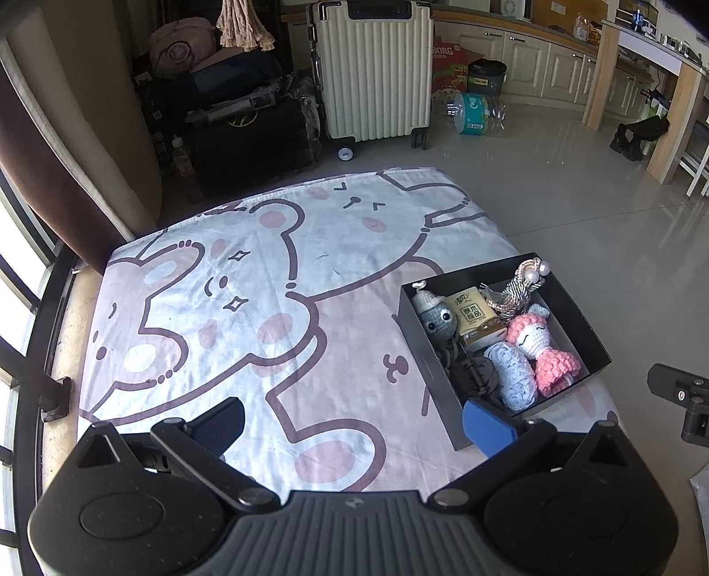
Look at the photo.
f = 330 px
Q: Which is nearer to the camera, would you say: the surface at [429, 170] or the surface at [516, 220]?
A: the surface at [429, 170]
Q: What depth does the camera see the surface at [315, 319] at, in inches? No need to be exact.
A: 16 inches
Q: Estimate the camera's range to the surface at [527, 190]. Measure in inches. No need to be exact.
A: 34 inches
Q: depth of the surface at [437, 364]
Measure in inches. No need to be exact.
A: 12 inches
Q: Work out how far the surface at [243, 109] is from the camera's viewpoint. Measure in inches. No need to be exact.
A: 29 inches
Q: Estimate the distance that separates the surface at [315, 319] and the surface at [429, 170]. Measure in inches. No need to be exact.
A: 16 inches
